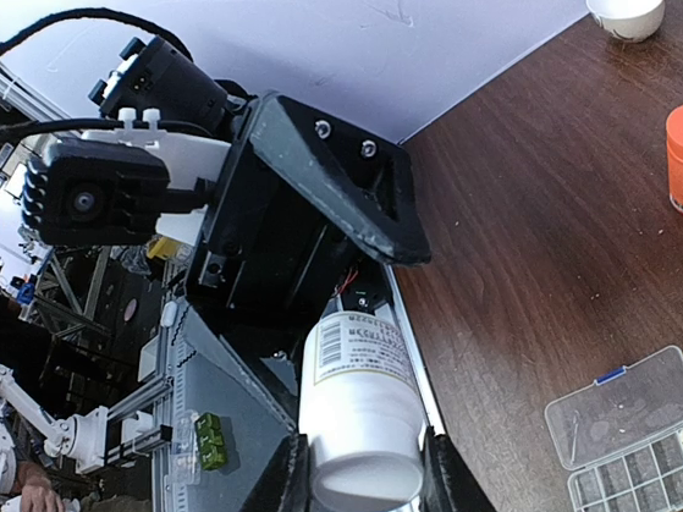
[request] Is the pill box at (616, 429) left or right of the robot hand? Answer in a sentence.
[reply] With respect to the fingers, the pill box at (616, 429) is located on the right.
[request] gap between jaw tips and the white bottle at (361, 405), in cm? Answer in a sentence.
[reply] Measured from the fingertips, the white bottle at (361, 405) is 1.4 centimetres away.
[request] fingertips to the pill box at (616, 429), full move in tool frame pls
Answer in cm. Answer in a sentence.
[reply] Shift 21.8 centimetres to the right, 18.1 centimetres down and 12.7 centimetres forward.
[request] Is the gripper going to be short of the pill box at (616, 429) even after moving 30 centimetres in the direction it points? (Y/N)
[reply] N
